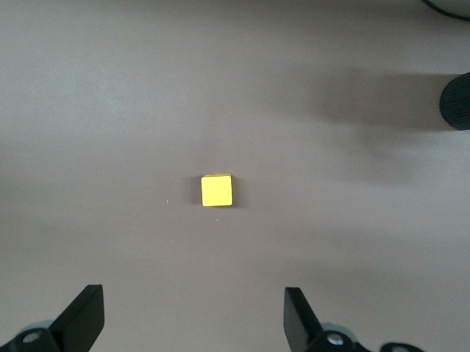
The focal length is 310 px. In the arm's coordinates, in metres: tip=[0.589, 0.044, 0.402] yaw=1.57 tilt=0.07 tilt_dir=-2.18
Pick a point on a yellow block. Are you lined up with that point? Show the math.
Yellow block: pixel (216, 185)
Spot straight below the gripper: (220, 202)
Offset right in the image ~ -0.007 m
Offset up in the image ~ 0.027 m
Image right, in the arm's axes = (cos(yaw), sin(yaw)) = (cos(1.57), sin(1.57)) = (0.001, 1.000)
Image up, in the arm's axes = (-sin(yaw), cos(yaw)) = (-1.000, 0.001)
Move = offset right * image right + offset up * image up = -0.007 * (0.001, 1.000) + 0.027 * (-1.000, 0.001) = (-0.027, -0.007) m
Target = tip + move = (0.589, 0.044) + (-0.027, -0.007) = (0.562, 0.037) m
Length of the move = sqrt((-0.027)**2 + (-0.007)**2) = 0.028 m
Lined up (within 0.02 m)? 0.028 >= 0.02, so no
